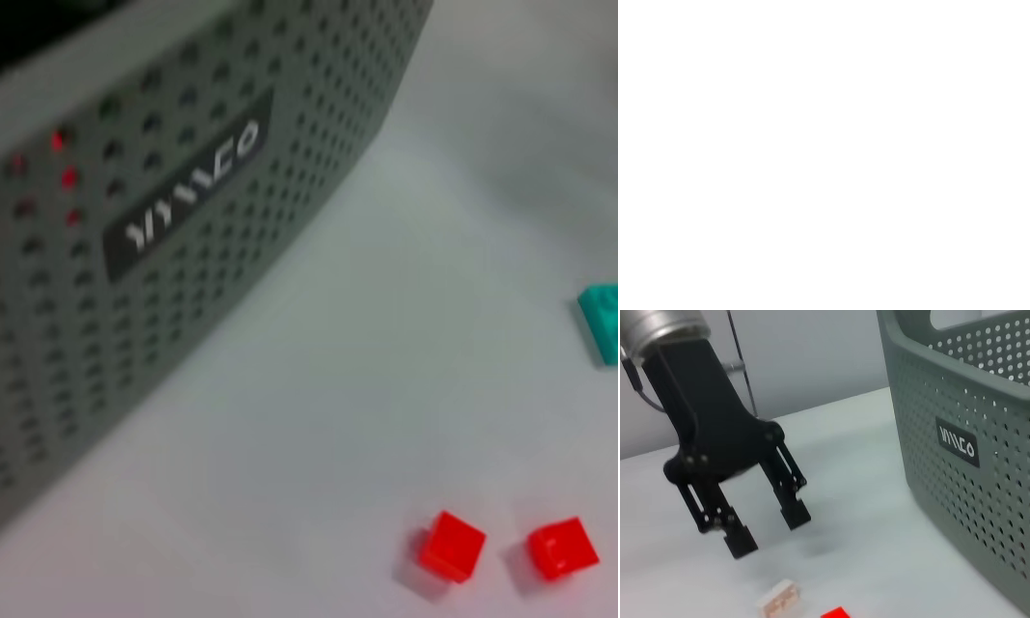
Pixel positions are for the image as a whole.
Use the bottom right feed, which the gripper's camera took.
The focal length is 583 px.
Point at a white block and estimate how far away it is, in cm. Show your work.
Position in the image: (777, 602)
Endpoints: (761, 617), (797, 585)
Size in the image = √((797 - 761)² + (617 - 585)²) = 48 px
True size ≈ 3.7 cm
Distance from the camera = focal length · true size / size in the image = 583 · 3.7 / 48 = 44.9 cm
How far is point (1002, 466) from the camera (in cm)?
33.3
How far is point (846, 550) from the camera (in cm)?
47.8
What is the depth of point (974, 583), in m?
0.41
